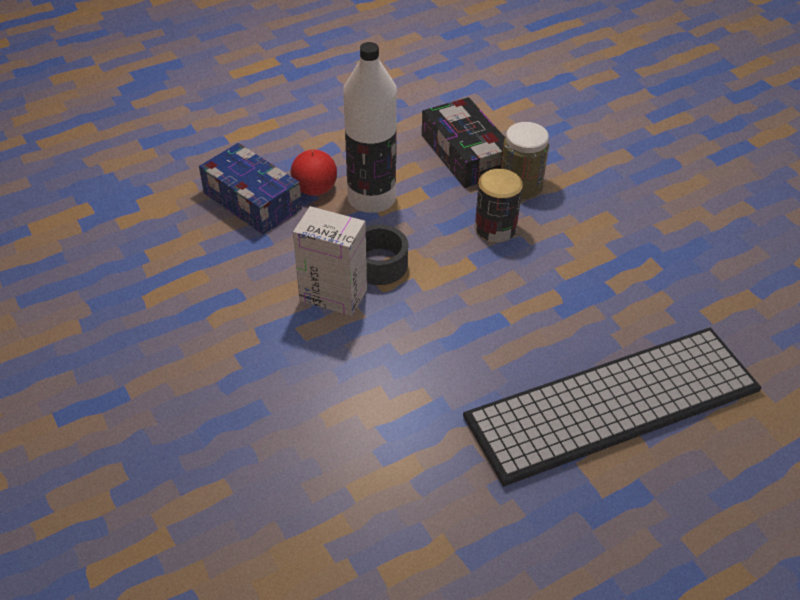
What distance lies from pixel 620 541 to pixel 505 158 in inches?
28.24

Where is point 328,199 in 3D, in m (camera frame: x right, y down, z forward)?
(-0.130, -0.182, 1.726)

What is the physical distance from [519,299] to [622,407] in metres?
0.263

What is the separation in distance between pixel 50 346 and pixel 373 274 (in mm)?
521

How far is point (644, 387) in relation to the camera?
1423mm

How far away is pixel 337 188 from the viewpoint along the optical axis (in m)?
1.747

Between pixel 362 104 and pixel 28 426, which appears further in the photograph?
pixel 362 104

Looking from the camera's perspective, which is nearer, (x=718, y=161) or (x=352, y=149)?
(x=352, y=149)

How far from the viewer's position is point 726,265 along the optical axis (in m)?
1.620

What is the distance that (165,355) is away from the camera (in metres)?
1.475

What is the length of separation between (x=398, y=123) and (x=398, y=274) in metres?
0.431

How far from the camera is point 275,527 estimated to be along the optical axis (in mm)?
1274

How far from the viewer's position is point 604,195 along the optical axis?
1.740 meters

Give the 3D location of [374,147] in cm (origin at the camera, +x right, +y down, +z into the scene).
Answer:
(-4.3, -25.6, 159.6)

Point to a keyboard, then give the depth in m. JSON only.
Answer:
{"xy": [608, 405], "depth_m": 1.396}

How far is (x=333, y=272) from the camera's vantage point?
1.473 meters

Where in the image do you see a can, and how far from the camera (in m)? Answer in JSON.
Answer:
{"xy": [498, 205], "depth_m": 1.586}

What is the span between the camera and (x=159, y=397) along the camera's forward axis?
55.89 inches

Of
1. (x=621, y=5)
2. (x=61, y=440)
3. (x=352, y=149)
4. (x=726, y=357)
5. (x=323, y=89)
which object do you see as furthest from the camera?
(x=621, y=5)
